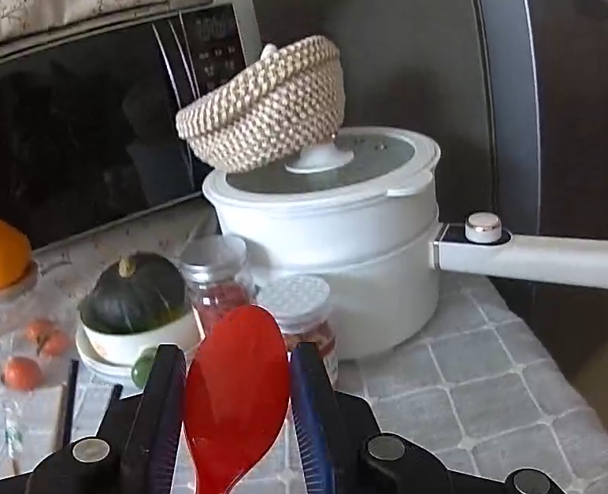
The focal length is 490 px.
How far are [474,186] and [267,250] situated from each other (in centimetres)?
32.2

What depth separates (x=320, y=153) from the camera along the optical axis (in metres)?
0.460

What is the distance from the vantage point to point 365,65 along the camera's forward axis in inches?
27.19

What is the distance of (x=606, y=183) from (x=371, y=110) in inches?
15.04

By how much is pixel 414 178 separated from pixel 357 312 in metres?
0.128

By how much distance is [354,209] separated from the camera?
38.8 centimetres

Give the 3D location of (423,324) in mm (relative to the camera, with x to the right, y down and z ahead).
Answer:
(124, 79, 486)

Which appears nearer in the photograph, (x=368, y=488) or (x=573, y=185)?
(x=368, y=488)

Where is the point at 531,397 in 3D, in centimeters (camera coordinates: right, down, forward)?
(20.3, 13.1, 38.0)

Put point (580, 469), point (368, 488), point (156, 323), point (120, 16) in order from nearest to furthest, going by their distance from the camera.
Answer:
point (368, 488)
point (580, 469)
point (156, 323)
point (120, 16)

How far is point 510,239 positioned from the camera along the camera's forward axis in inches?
16.57

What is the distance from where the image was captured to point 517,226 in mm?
560

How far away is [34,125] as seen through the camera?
1.639 ft

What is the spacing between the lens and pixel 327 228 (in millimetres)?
394

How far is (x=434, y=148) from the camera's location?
1.487ft

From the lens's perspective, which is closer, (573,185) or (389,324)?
(389,324)

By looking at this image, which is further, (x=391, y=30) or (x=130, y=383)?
(x=391, y=30)

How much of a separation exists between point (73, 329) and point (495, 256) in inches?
18.70

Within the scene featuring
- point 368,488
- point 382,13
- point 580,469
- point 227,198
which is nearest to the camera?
point 368,488

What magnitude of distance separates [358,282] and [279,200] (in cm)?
9.8

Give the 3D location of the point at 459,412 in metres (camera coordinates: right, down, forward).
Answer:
(0.137, 0.141, 0.387)

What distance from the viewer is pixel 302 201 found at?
385 millimetres

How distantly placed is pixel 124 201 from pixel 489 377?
0.477m
